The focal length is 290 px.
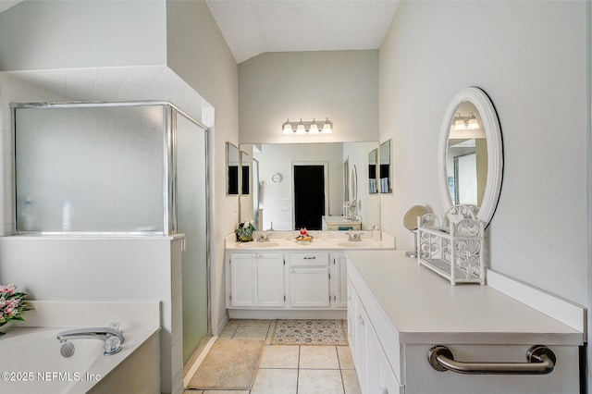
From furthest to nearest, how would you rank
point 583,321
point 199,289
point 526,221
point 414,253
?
point 199,289, point 414,253, point 526,221, point 583,321

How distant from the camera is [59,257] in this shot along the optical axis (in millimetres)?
1799

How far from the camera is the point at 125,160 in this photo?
6.08ft

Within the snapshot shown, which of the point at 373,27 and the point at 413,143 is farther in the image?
the point at 373,27

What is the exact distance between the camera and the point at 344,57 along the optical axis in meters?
3.41

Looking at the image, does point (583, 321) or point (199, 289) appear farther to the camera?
point (199, 289)

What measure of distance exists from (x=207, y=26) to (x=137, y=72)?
935mm

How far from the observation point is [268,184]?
3.49 meters

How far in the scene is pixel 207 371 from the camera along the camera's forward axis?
2.11 metres

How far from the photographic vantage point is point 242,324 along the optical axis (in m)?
2.91

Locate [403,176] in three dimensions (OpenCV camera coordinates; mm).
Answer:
(950, -183, 2529)

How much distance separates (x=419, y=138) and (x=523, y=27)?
42.3 inches

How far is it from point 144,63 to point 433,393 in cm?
212

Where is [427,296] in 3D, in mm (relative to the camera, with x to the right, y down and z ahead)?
(533, 402, 1161)

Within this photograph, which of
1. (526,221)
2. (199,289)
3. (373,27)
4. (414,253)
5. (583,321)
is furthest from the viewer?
(373,27)

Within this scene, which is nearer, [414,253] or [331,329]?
[414,253]

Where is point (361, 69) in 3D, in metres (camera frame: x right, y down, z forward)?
(0.77, -1.51, 3.41)

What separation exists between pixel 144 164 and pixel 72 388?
3.95 feet

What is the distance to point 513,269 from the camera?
1.15m

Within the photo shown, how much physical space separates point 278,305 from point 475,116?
2.39 m

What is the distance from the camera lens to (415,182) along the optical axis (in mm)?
2229

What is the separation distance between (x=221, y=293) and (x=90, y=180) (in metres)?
1.54

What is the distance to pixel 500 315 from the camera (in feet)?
3.12
